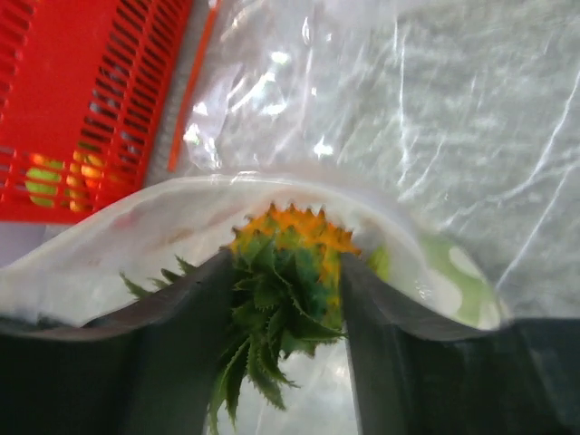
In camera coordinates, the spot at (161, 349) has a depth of 7.7 centimetres.
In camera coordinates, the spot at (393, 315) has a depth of 8.2 centimetres.
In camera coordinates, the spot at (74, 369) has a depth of 5.1 centimetres.
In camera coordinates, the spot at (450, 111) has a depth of 32.4 centimetres.
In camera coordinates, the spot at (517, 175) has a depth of 28.9 centimetres.
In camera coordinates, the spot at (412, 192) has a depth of 32.7 centimetres.
